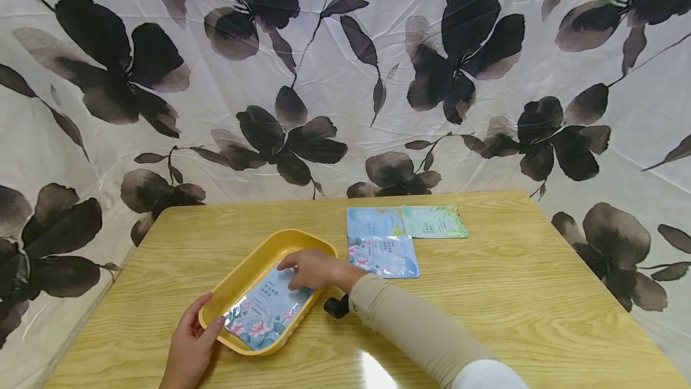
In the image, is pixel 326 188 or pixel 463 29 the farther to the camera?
pixel 326 188

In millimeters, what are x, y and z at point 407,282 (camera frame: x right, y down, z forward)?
(108, 203, 537)

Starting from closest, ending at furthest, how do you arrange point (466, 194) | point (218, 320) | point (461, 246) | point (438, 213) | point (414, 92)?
point (218, 320) → point (414, 92) → point (461, 246) → point (438, 213) → point (466, 194)

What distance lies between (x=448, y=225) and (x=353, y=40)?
0.487 m

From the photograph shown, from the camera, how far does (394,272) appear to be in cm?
55.2

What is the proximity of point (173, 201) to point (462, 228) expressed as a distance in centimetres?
75.1

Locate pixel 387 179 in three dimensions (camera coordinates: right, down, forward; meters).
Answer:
(0.087, -0.040, 0.695)

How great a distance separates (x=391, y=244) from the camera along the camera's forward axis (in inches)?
23.80

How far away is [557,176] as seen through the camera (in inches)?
24.65

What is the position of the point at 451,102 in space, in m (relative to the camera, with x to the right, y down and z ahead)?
(0.205, -0.213, 0.555)

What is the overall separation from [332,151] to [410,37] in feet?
0.954

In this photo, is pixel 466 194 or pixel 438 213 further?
pixel 466 194

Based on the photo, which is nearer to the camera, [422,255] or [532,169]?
[422,255]

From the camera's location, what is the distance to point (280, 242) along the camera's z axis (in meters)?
0.610

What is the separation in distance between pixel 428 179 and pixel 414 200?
7.5 cm

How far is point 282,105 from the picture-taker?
0.535 meters

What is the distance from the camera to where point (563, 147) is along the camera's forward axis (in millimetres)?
596

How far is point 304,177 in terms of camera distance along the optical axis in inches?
26.38

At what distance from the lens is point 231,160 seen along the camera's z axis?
0.621 metres

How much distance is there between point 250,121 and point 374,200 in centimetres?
37.4

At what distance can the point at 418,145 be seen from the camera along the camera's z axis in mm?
631

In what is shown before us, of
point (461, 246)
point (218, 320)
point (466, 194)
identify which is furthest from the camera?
point (466, 194)

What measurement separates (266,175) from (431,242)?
0.440 meters
